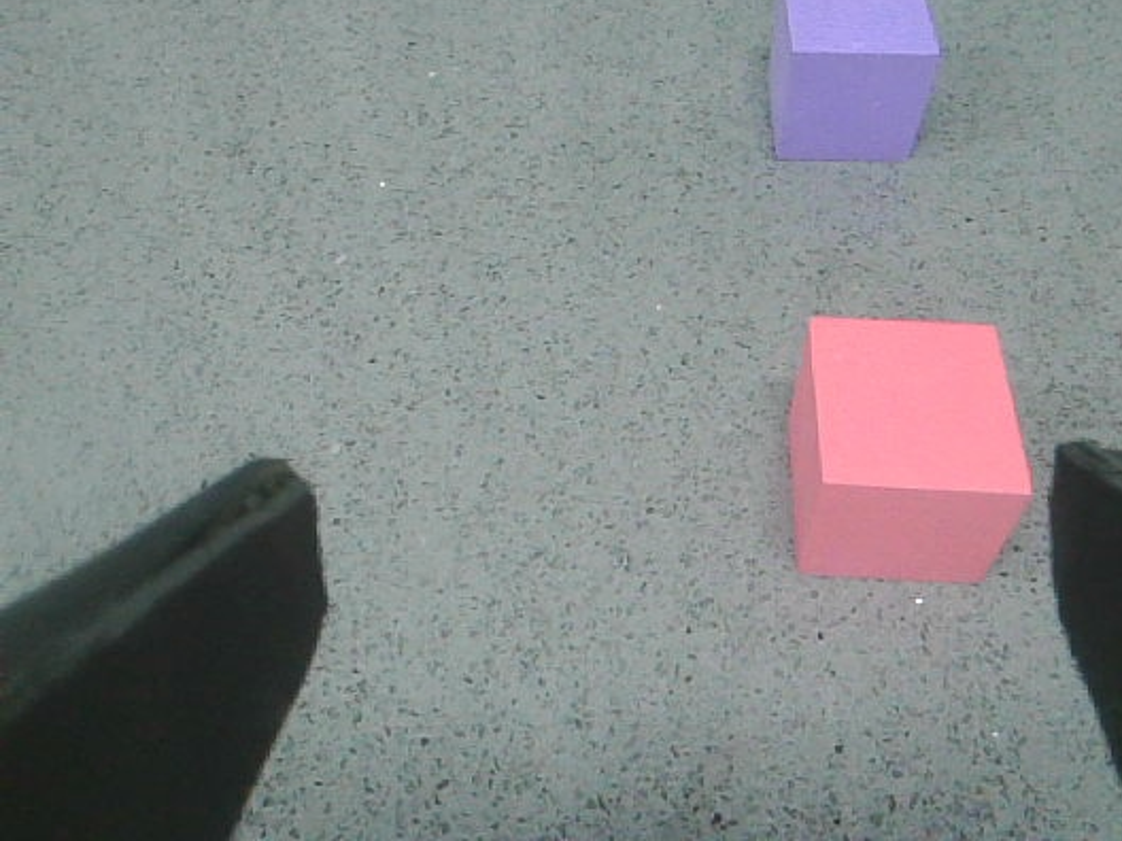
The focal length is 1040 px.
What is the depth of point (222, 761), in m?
0.08
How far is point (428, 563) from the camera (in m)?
0.34
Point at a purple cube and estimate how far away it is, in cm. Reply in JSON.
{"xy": [857, 49], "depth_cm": 42.3}
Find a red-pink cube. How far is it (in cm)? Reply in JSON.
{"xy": [914, 489], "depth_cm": 29.3}
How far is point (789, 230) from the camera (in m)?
0.44
